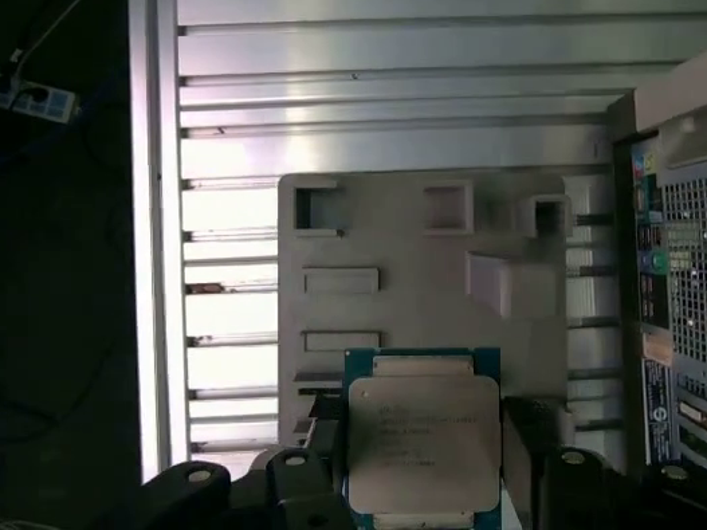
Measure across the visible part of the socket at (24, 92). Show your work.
Real size ≈ 7.5 cm
Edge pixels: (19, 113), (27, 81)
Size in pixels = √((27 − 19)² + (113 − 81)²) = 33 px
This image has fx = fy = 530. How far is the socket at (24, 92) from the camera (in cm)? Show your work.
Depth = focal length × real size ÷ size in pixels = 530 × 7.5 ÷ 33 = 120.5 cm
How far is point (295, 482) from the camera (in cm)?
10.4
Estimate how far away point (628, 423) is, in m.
0.404
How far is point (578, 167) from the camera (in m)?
0.414
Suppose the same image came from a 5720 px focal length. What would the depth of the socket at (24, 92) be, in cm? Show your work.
Depth = focal length × real size ÷ size in pixels = 5720 × 7.5 ÷ 33 = 1300.0 cm
